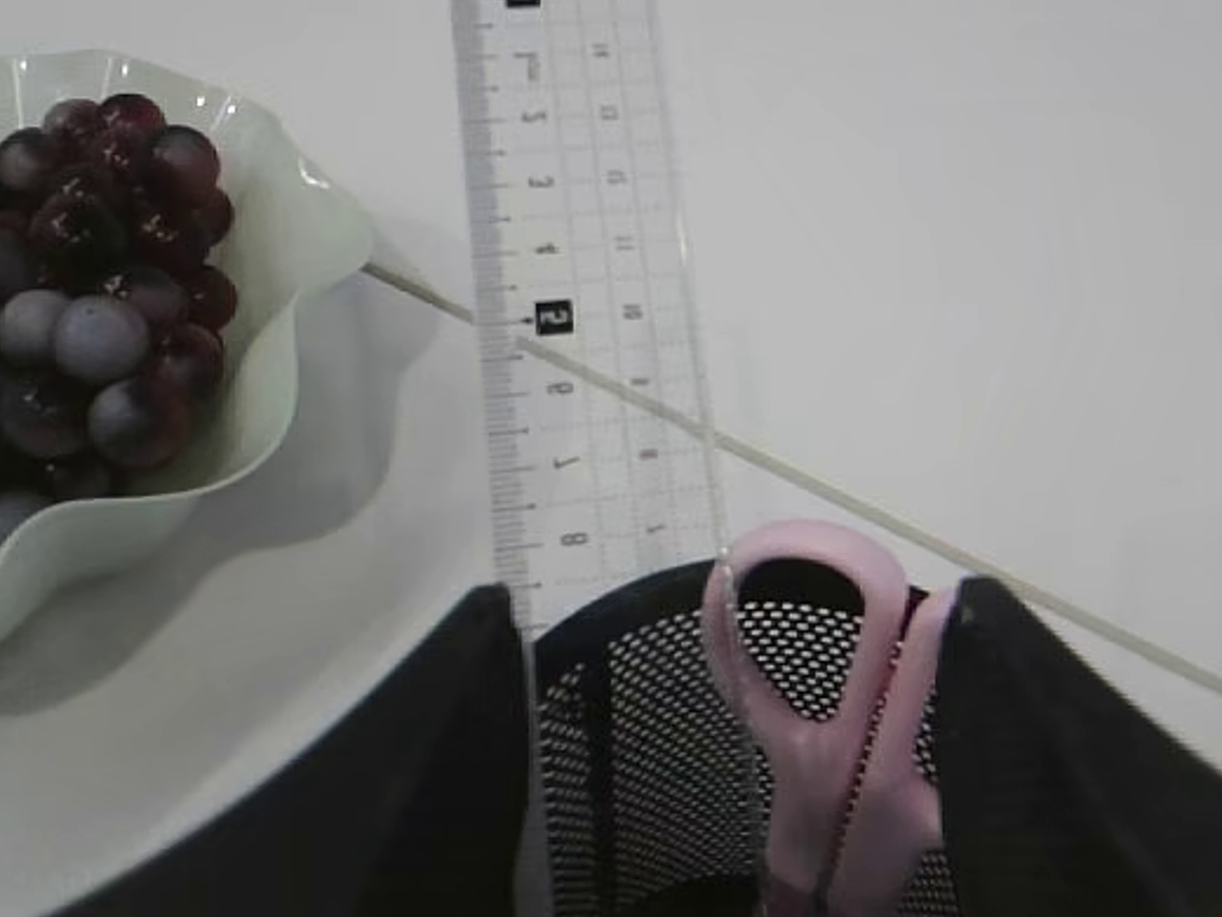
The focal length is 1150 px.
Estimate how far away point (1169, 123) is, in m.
0.459
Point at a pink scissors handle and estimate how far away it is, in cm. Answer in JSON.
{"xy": [814, 755], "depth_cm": 15.4}
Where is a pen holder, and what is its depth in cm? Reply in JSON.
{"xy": [630, 781], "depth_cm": 16.9}
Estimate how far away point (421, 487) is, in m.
0.302
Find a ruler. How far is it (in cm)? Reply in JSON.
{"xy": [605, 492], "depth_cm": 15.0}
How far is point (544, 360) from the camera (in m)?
0.153
